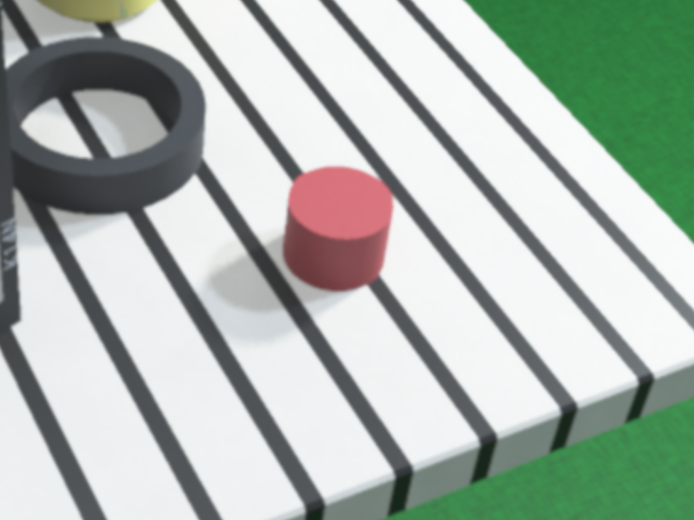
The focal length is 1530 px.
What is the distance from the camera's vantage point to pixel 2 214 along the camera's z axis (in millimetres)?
577

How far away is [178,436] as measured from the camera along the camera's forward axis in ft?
1.948

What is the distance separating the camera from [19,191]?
2.227 ft

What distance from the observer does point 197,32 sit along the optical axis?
30.47 inches

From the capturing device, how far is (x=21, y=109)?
70.5cm

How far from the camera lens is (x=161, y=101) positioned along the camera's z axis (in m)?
0.725

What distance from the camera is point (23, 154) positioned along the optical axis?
2.171 ft

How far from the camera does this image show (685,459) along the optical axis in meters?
1.773

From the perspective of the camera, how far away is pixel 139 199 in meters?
0.675
